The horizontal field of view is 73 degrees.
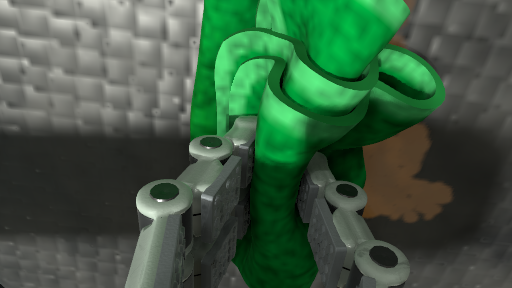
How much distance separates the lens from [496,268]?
0.200m

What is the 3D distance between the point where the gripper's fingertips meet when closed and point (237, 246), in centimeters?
4.8

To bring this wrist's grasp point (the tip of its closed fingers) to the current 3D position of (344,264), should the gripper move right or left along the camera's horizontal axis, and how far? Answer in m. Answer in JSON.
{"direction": "right", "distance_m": 0.018}

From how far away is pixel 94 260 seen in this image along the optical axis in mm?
213

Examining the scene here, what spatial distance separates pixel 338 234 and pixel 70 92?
0.437 feet

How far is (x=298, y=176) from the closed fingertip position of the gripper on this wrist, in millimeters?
24

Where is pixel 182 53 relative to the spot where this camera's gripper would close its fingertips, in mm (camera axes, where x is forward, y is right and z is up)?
(2, -41, 52)

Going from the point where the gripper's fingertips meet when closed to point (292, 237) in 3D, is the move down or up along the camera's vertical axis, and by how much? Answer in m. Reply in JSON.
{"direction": "down", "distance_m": 0.023}

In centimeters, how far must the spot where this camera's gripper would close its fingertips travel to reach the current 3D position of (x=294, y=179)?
2.4

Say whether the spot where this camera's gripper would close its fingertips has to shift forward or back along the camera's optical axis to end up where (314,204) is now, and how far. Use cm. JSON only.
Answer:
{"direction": "back", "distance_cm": 2.6}

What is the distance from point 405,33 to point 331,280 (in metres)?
0.100

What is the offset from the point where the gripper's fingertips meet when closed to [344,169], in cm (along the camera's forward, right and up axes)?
(0.8, 3.0, 0.2)

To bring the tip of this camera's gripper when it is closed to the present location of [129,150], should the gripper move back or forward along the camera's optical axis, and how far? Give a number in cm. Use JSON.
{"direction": "forward", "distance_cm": 2.7}

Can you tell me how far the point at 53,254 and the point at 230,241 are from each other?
0.151 m

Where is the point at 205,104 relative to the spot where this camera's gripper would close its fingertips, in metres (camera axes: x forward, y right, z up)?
(0.001, -0.031, 0.030)

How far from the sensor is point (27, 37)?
146 millimetres

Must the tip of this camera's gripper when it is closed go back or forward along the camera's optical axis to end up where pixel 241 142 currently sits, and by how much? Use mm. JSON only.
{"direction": "back", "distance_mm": 24}

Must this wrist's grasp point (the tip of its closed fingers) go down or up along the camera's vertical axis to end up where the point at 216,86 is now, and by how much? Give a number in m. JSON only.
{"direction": "up", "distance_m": 0.036}

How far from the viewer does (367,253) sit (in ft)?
0.317

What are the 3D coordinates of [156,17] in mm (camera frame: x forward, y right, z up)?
(140, -41, 52)
